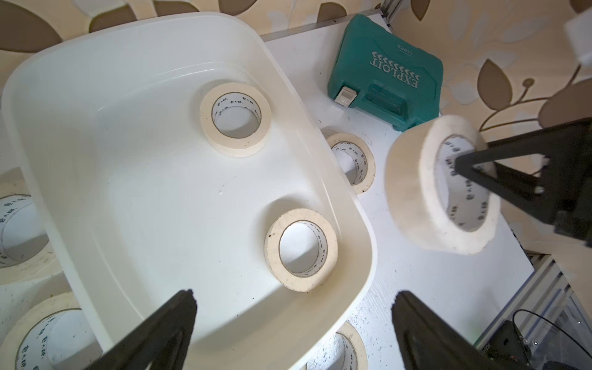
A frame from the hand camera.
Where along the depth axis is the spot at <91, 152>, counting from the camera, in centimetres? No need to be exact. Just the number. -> 31
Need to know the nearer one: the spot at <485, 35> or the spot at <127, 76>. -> spot at <127, 76>
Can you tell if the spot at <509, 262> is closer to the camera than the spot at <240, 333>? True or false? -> False
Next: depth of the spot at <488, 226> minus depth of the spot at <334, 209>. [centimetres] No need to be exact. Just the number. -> -16
